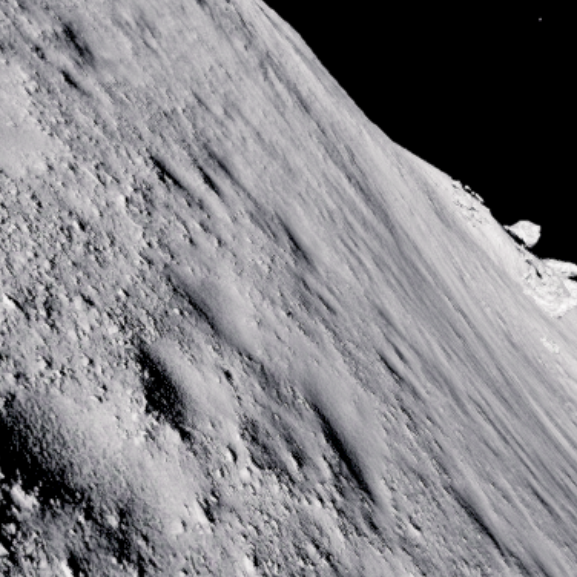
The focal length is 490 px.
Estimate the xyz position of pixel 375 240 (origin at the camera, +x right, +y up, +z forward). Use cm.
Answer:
(239, 136, 1427)

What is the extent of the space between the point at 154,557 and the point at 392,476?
301cm

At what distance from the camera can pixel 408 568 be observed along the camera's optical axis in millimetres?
3778

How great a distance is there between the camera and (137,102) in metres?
6.45

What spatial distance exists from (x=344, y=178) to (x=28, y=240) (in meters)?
14.7

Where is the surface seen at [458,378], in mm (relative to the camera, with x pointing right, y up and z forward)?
(3500, -1894, 10615)

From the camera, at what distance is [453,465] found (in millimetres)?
6330

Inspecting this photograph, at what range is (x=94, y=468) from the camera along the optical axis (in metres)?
2.20

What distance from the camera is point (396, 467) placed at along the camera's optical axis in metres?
4.88

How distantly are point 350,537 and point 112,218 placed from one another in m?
3.01

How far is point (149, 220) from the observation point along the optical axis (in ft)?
14.4

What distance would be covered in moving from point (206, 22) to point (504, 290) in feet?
103

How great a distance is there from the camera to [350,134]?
92.9 feet

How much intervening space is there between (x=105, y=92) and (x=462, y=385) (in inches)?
339

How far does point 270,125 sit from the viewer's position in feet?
42.2

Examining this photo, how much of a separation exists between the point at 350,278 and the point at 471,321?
13064mm

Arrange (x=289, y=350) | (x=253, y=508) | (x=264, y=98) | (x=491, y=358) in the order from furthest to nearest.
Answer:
(x=491, y=358), (x=264, y=98), (x=289, y=350), (x=253, y=508)

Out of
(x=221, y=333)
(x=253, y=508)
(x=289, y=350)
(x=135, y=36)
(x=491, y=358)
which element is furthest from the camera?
(x=491, y=358)

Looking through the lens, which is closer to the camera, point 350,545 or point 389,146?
point 350,545

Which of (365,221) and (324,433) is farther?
(365,221)

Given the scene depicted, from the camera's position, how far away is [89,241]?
343cm

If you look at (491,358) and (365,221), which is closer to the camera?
(365,221)

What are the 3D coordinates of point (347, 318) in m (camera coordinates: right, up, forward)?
(0.82, -0.44, 7.20)
